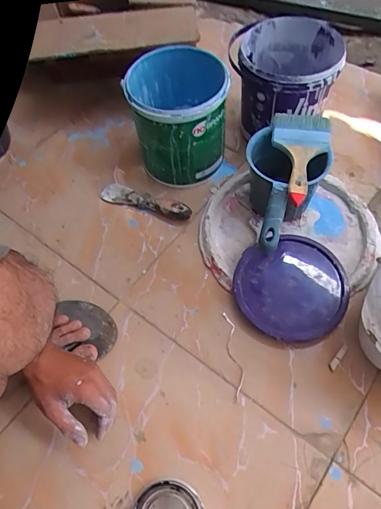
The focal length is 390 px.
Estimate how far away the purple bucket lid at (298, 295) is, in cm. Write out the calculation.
Edge pixels: (232, 288), (349, 288)
True size ≈ 19.5 cm
Size in the image = 349 - 232 = 117 px
Depth = focal length · true size / size in the image = 390 · 19.5 / 117 = 65.0 cm
